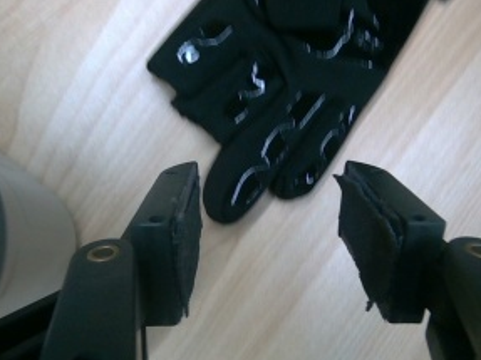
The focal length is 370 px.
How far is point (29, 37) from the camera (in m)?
0.179
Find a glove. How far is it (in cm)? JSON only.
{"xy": [274, 62], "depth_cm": 17.4}
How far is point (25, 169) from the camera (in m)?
0.171
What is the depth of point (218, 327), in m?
0.170
